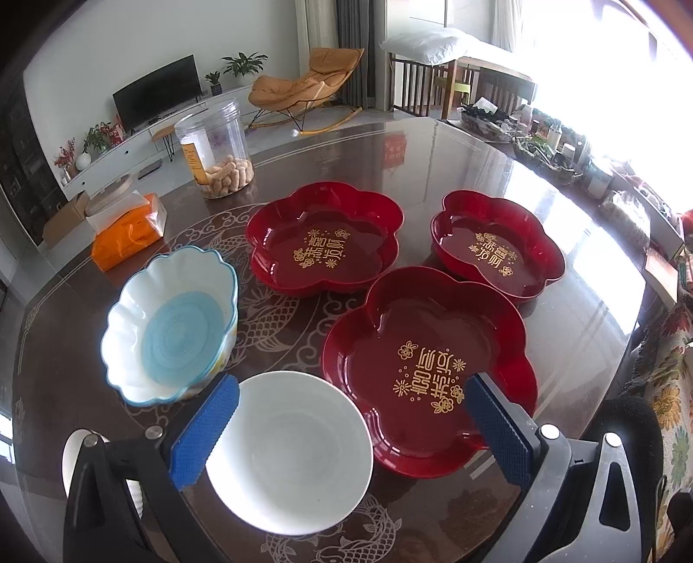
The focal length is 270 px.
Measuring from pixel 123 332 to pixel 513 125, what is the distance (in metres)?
1.156

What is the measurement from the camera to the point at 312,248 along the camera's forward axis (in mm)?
309

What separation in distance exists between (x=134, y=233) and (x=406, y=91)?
2383mm

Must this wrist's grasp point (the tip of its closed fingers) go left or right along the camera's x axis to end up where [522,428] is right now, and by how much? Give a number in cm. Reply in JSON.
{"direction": "right", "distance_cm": 5.6}

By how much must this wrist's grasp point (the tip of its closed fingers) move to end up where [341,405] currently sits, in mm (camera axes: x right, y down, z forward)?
(-5, 35, 33)

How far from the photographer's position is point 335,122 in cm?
180.2

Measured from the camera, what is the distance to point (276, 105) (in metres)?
1.422

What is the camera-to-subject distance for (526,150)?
54.8 cm

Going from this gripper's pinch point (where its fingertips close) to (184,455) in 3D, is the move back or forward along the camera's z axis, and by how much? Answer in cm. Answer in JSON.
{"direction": "back", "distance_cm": 7.1}

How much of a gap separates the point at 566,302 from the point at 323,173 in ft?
1.388

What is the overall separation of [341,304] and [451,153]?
438mm

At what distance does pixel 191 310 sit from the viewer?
259 mm

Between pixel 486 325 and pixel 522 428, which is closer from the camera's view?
pixel 522 428

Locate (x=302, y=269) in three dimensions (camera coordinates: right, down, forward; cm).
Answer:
(-5.2, -3.2, 29.1)

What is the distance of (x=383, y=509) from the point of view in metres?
0.160

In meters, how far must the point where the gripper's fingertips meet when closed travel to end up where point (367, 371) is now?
0.096

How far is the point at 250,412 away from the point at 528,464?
0.172 metres

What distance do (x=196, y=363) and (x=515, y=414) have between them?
0.258m

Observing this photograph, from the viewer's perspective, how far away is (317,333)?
253 mm

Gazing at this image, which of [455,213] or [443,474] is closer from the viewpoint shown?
[443,474]

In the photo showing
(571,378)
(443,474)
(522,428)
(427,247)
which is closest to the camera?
(522,428)

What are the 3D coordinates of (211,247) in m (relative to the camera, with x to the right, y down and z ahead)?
(-0.192, -0.069, 0.329)

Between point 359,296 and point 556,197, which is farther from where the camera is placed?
point 556,197

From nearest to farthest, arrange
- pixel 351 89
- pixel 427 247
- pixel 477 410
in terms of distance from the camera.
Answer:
pixel 477 410
pixel 427 247
pixel 351 89

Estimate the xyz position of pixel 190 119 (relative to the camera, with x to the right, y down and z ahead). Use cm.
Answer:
(-25.1, -28.1, 29.3)

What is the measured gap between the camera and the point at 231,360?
0.237m

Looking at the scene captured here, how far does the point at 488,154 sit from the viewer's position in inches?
19.19
